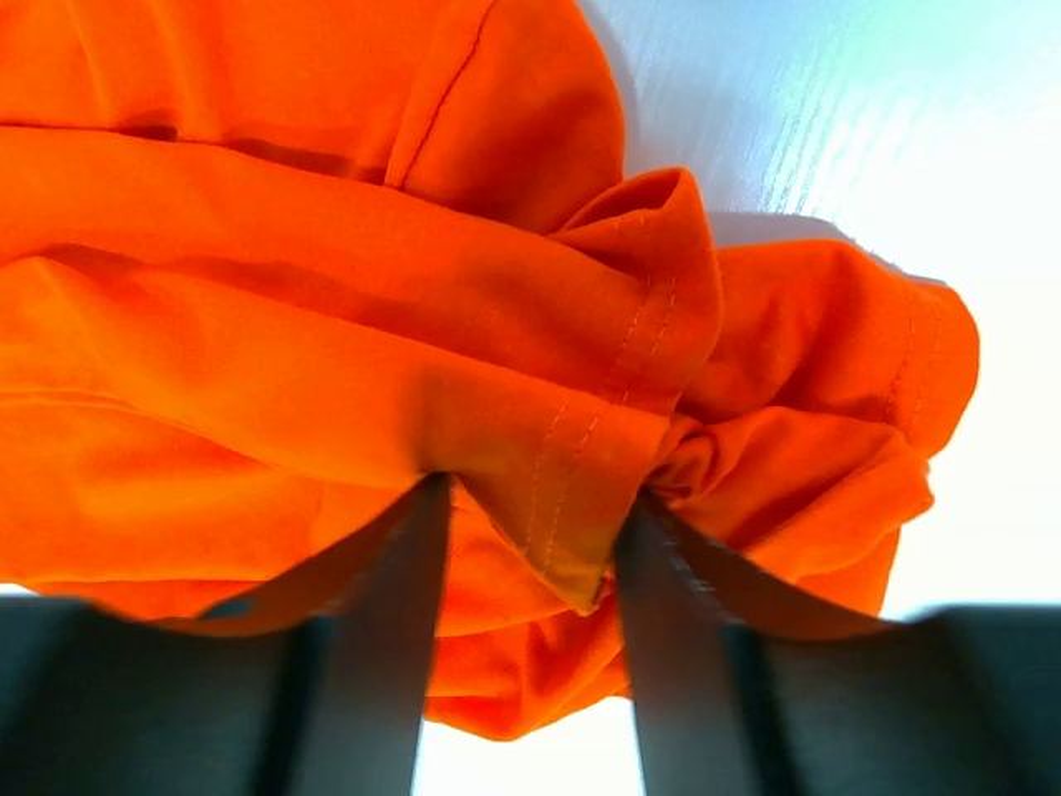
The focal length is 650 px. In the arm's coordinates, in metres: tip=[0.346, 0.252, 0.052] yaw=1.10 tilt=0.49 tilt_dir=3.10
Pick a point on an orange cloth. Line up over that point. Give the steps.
Orange cloth: pixel (334, 252)
Where the gripper would land: (526, 482)
Gap right in the picture ≈ -0.050 m
Gap up in the picture ≈ 0.047 m
Picture right, in the arm's axes = (cos(yaw), sin(yaw)) = (cos(1.10), sin(1.10)) = (0.454, 0.891)
Picture up, in the arm's axes = (-sin(yaw), cos(yaw)) = (-0.891, 0.454)
Move = gap right * picture right + gap up * picture up = -0.050 * (0.454, 0.891) + 0.047 * (-0.891, 0.454) = (-0.065, -0.023) m
New position = tip + move = (0.346, 0.252) + (-0.065, -0.023) = (0.281, 0.229) m
Length of the move = sqrt((-0.065)^2 + (-0.023)^2) = 0.069 m
Lined up before moving (within 0.02 m)? 0.069 >= 0.02, so no
